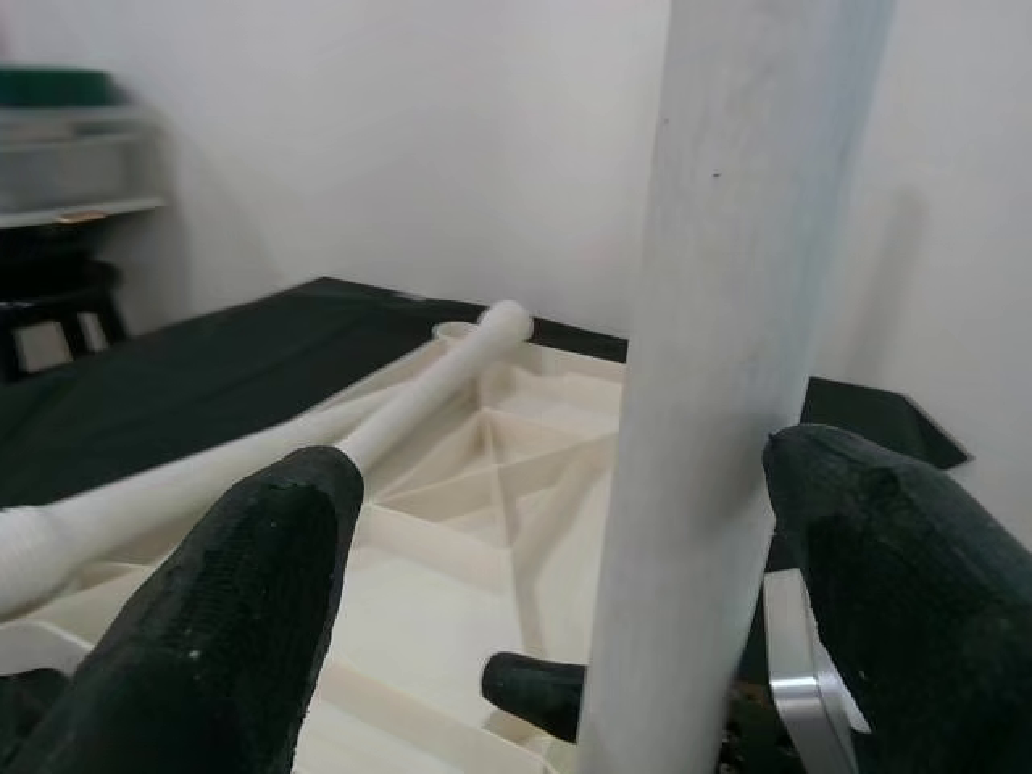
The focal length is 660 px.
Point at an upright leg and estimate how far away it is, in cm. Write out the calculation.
Location: (724, 323)
Endpoints: (626, 372), (803, 395)
Size in pixels = sqrt((803 - 626)^2 + (395 - 372)^2) = 178 px
Physical size ≈ 2.8 cm
Depth = focal length * physical size / size in pixels = 660 * 2.8 / 178 = 10.4 cm
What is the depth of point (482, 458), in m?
0.508
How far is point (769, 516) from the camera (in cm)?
11.0
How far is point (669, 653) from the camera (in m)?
0.115
